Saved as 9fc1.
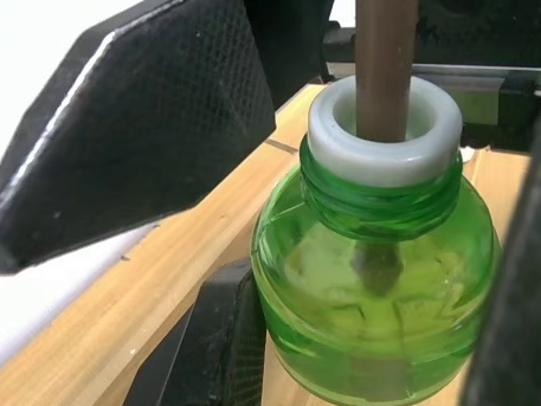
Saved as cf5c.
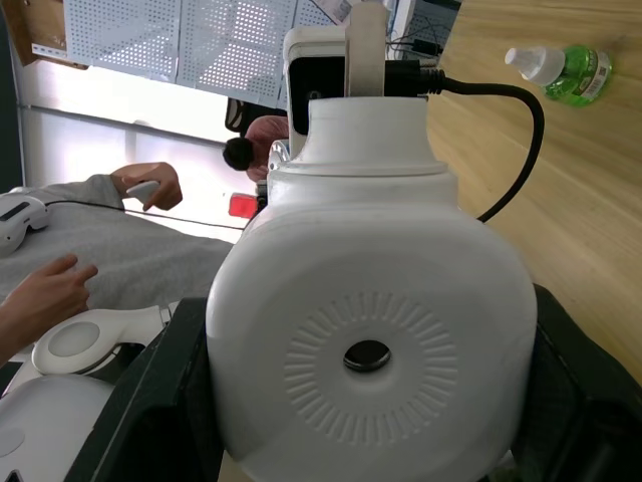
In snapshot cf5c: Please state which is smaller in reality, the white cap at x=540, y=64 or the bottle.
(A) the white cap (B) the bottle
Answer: A
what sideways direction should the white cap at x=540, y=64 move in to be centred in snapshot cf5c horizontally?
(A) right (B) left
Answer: B
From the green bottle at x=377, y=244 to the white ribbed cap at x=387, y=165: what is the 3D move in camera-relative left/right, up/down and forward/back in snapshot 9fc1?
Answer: right by 0 millimetres / up by 10 millimetres / back by 8 millimetres
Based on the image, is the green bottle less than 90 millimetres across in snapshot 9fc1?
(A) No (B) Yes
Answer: B
